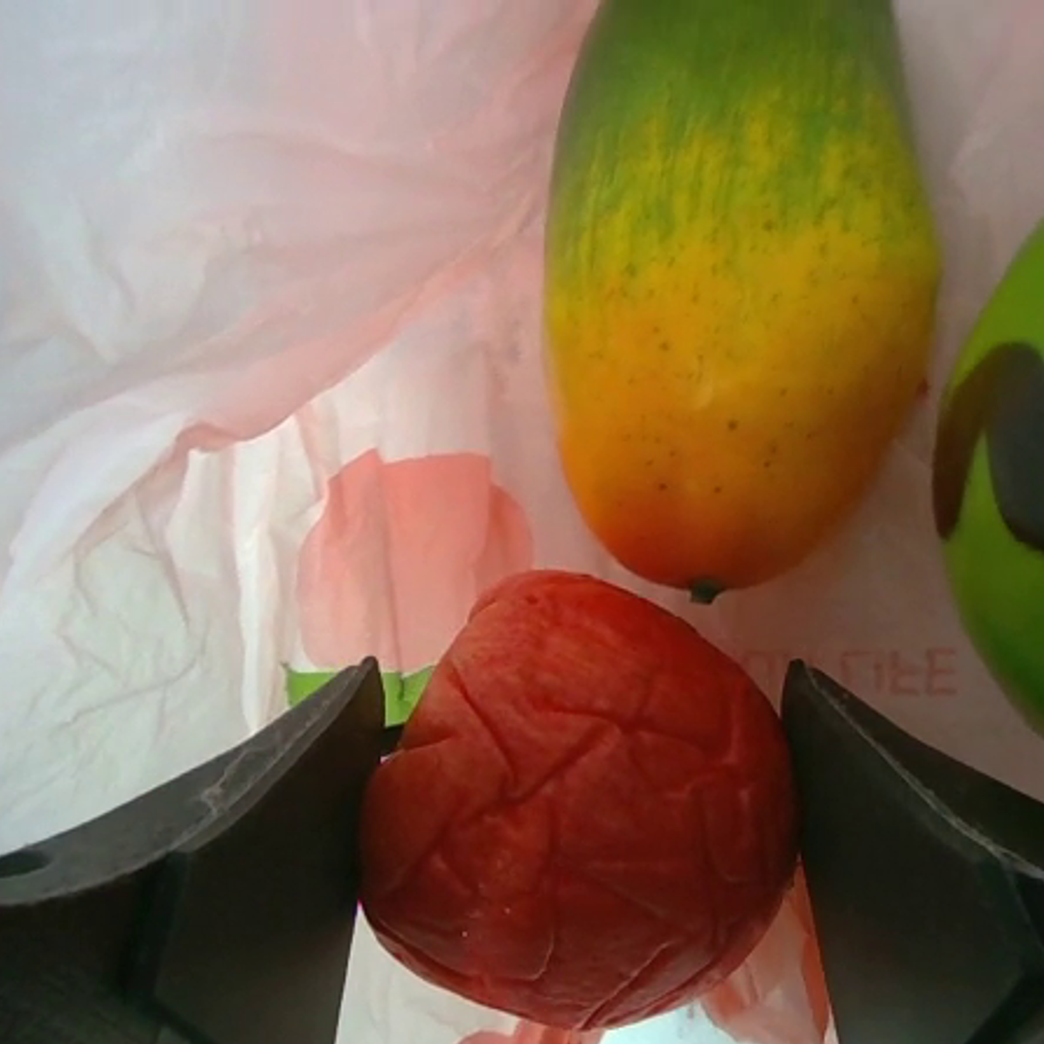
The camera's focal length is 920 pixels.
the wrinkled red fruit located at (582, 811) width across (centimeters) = 5.3
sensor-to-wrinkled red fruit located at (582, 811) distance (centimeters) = 10.8
